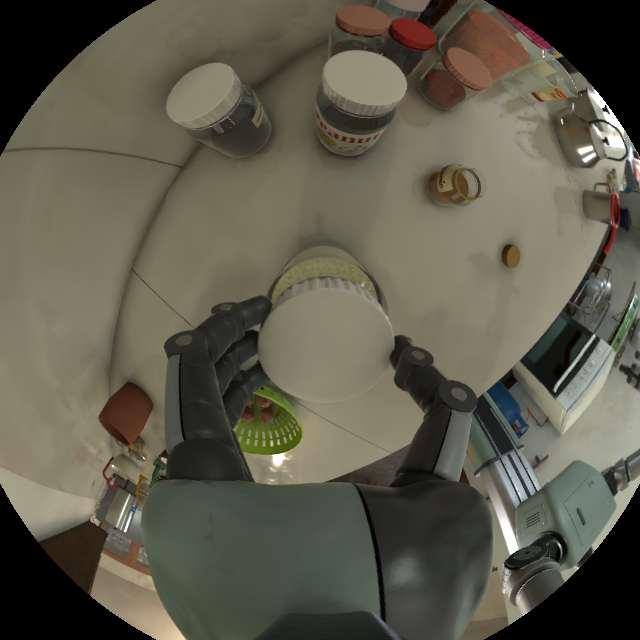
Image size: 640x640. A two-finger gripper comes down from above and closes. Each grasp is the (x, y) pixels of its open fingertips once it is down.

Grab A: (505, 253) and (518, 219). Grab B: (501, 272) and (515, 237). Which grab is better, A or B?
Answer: B

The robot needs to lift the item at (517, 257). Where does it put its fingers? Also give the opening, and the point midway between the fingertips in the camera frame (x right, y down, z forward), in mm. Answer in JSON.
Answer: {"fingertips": [[505, 272], [512, 238]], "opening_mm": 61, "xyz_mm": [314, -107, 251]}

